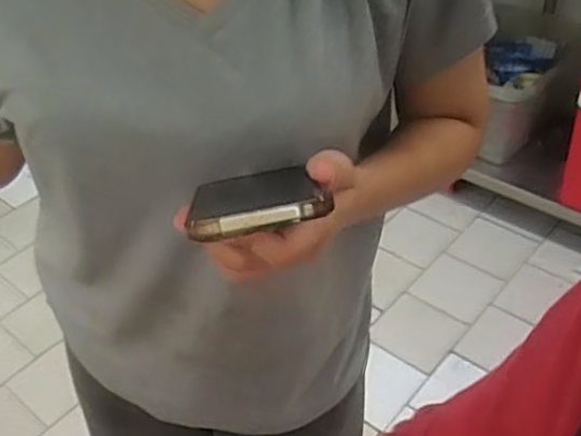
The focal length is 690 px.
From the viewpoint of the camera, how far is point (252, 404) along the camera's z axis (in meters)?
0.710

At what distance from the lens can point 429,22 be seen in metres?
0.520

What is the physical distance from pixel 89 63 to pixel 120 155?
6.6 centimetres

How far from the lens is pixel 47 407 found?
172.1 cm

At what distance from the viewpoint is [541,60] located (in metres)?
2.516

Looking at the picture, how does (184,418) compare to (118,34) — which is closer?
(118,34)

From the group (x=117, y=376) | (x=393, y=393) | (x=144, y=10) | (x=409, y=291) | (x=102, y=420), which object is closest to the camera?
(x=144, y=10)

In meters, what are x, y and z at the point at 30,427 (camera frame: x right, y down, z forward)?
(-0.643, 0.518, 1.686)

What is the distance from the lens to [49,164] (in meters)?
0.511

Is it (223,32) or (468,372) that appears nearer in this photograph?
(223,32)

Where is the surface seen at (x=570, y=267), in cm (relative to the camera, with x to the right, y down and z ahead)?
(80.0, 14.2, 200.7)

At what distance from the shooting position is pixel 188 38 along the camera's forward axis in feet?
1.485

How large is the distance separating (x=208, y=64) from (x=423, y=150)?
0.207 metres

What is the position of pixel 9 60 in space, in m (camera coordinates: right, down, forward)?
(-0.201, -0.112, 0.481)

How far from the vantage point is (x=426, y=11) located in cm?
51.2

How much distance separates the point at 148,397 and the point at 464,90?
44.4cm

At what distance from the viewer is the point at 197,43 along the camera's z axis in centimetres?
45.4

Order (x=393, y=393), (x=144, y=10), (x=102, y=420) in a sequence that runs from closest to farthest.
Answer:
1. (x=144, y=10)
2. (x=102, y=420)
3. (x=393, y=393)

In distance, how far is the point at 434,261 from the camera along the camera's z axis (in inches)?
82.39

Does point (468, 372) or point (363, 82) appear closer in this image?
point (363, 82)

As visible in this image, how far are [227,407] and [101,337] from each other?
14.8 centimetres

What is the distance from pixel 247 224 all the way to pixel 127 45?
0.184 metres

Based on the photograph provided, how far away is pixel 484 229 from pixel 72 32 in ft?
6.194
